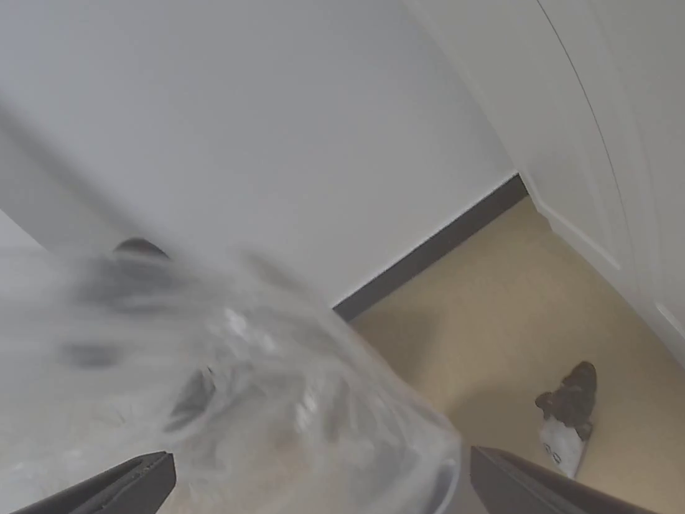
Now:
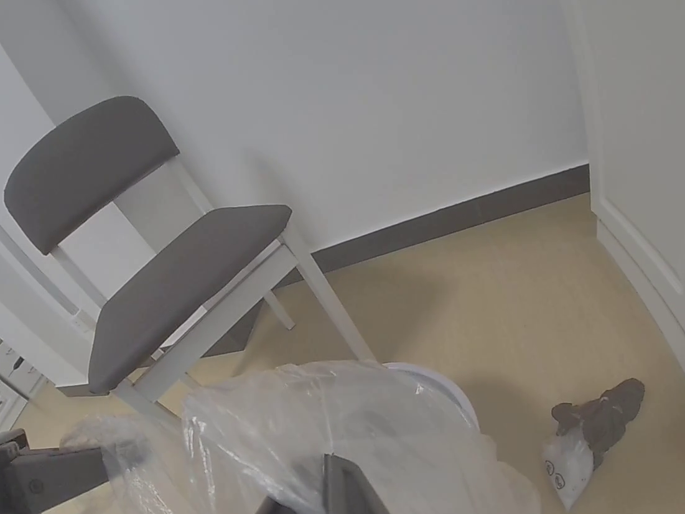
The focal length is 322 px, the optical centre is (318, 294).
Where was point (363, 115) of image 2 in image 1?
[323, 195]
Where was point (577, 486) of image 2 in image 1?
[571, 458]
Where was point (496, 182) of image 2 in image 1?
[453, 210]
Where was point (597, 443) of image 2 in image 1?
[570, 421]
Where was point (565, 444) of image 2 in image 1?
[552, 427]
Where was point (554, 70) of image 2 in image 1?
[468, 100]
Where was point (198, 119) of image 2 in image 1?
[191, 236]
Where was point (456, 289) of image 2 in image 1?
[445, 316]
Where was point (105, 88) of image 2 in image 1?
[106, 229]
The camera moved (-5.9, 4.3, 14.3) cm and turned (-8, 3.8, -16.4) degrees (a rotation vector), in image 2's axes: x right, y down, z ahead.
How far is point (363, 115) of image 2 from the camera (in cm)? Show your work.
Same point in image 1: (323, 195)
Lens distortion: too large to triangulate
Depth by eye ≈ 76.5 cm
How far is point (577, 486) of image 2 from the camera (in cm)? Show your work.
Same point in image 1: (571, 458)
Lens distortion: too large to triangulate
Depth by eye ≈ 33.2 cm
